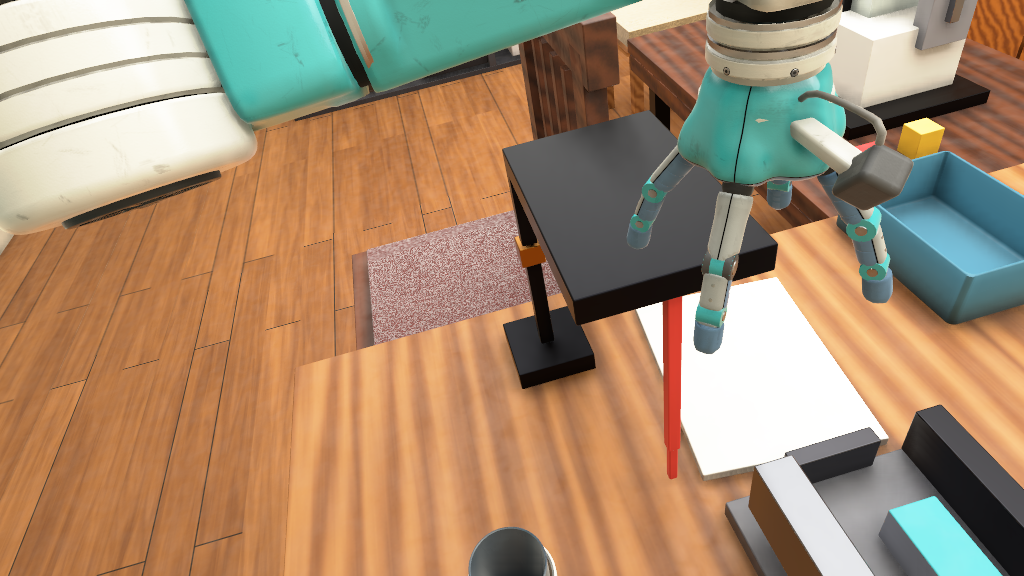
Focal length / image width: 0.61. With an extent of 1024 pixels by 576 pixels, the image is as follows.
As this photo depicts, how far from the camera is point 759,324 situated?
0.896 meters

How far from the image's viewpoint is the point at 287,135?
357.2 centimetres

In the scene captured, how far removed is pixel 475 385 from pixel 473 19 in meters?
0.716

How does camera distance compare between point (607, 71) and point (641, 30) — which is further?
point (641, 30)

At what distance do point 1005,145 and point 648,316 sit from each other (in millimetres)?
872

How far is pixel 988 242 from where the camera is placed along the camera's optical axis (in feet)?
3.132

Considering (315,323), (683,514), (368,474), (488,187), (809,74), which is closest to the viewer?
(809,74)

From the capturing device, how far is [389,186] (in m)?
2.954

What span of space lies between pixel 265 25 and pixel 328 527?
696 millimetres

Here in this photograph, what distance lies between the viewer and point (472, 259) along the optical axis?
1.208 meters

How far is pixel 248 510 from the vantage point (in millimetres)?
1747

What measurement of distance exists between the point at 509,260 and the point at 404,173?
1.969 meters

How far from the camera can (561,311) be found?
0.959 meters

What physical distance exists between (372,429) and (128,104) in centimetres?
73.5

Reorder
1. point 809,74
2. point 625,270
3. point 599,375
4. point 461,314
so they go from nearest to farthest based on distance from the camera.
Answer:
point 809,74
point 625,270
point 599,375
point 461,314

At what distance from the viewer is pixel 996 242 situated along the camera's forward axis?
95.1 centimetres

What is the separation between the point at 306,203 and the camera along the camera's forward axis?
2963mm

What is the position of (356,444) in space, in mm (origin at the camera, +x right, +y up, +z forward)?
(-214, -216, 872)

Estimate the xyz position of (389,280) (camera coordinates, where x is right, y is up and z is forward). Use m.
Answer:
(-0.233, 0.014, 1.202)

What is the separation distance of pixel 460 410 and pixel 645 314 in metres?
0.308

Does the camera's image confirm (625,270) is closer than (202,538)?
Yes

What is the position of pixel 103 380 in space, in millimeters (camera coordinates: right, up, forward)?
(-1456, -330, 2257)
